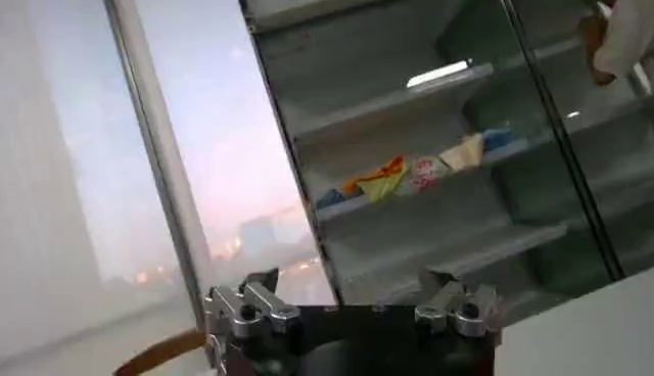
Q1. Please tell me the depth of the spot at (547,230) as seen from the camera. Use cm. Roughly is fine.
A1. 134 centimetres.

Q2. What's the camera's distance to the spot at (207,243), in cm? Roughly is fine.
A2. 179 centimetres.

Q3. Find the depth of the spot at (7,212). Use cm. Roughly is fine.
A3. 176 centimetres.

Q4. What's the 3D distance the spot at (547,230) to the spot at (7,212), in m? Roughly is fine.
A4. 2.60 metres.

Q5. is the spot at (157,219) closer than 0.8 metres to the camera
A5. No.

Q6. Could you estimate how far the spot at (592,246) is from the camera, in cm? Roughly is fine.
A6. 124 centimetres.

